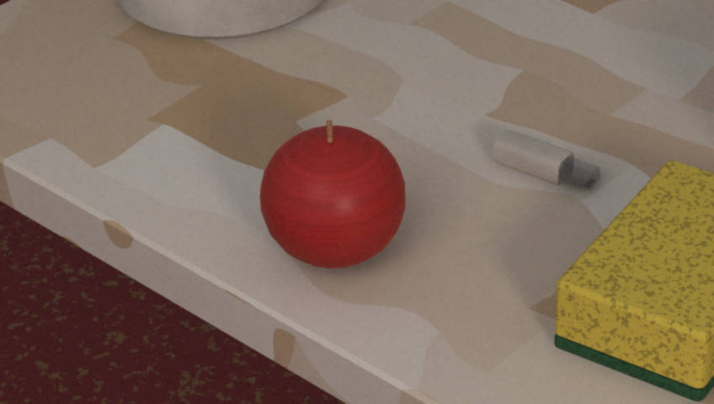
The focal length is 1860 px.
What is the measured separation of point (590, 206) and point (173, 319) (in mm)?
1214

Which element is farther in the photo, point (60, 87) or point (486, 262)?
point (60, 87)

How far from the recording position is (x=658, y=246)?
77.8 centimetres

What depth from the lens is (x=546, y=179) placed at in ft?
2.873

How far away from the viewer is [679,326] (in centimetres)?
73.6

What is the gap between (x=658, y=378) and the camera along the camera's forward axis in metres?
0.756

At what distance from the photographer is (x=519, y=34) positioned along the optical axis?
0.989 metres

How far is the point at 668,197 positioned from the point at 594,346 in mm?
81

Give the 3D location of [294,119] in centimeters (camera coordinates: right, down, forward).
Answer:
(-3.1, -4.1, 93.0)

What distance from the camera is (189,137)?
3.019 feet

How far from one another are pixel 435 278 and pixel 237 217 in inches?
4.04

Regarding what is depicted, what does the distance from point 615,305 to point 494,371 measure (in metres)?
0.059

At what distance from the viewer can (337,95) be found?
0.947 meters

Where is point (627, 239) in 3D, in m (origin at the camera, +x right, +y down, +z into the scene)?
(0.114, 0.016, 0.782)

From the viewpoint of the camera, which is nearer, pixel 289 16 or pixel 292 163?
pixel 292 163

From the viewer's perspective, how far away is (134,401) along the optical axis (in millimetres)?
1923

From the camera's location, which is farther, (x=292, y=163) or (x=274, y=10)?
(x=274, y=10)
